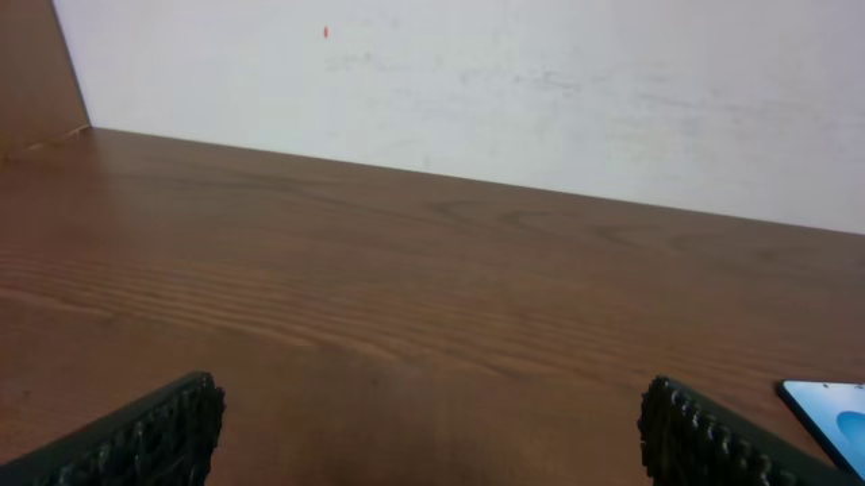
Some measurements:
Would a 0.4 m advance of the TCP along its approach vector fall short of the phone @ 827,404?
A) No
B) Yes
A
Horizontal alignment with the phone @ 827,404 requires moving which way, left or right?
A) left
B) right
B
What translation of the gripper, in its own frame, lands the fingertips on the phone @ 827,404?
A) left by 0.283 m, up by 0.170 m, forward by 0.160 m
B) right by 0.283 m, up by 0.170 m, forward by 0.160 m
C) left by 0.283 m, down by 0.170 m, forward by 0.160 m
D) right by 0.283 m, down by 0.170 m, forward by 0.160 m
D
